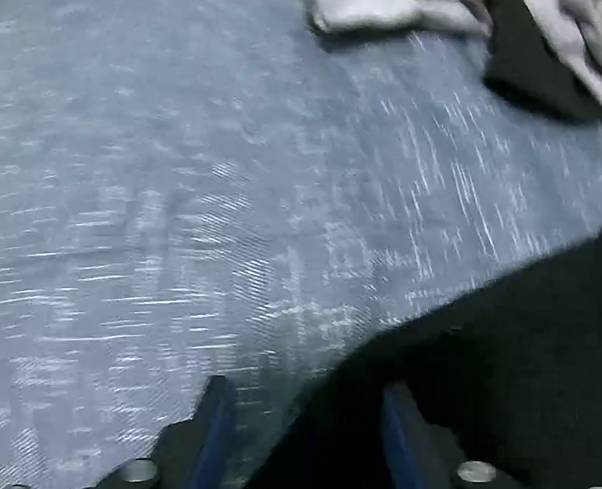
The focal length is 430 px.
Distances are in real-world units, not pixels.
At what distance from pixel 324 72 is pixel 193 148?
88mm

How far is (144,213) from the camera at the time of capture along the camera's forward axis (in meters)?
0.171

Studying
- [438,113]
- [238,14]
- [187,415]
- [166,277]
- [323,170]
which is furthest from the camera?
[238,14]

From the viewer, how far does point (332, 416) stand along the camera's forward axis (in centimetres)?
12.4

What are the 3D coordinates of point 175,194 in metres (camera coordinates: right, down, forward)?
(-0.053, -0.022, 0.177)

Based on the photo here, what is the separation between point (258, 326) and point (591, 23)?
0.949ft

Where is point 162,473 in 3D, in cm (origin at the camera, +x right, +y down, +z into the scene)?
(-2.7, 4.4, 7.2)

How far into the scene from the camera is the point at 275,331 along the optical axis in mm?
147

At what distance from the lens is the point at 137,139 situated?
19.4 centimetres

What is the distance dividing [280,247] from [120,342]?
69mm

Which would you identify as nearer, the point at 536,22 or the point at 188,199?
the point at 188,199

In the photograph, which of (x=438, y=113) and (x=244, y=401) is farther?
(x=438, y=113)

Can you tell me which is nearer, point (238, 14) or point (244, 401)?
point (244, 401)

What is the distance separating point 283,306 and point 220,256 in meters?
0.031

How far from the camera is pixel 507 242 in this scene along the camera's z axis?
17.3 centimetres

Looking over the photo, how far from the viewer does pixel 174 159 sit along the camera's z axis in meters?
0.187

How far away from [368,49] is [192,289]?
0.180 metres

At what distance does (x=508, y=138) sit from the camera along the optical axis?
21.0 centimetres

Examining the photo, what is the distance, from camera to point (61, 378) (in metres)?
0.133

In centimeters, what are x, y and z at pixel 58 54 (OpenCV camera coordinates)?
(-16.3, -13.0, 24.0)

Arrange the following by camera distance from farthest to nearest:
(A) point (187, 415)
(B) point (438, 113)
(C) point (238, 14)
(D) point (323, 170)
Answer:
(C) point (238, 14) → (B) point (438, 113) → (D) point (323, 170) → (A) point (187, 415)

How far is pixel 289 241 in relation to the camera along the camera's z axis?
0.167 meters

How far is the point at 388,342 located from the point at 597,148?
0.192 metres
